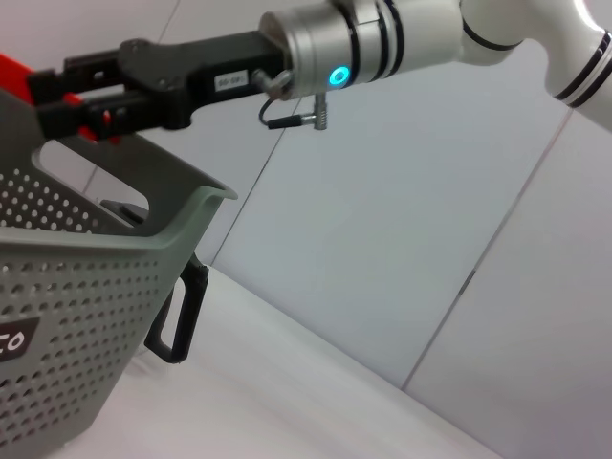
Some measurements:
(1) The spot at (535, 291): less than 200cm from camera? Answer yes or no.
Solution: yes
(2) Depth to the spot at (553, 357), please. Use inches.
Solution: 33.2in or so.
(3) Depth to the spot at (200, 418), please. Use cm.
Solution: 50.1cm.
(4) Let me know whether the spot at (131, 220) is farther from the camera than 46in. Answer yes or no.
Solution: no
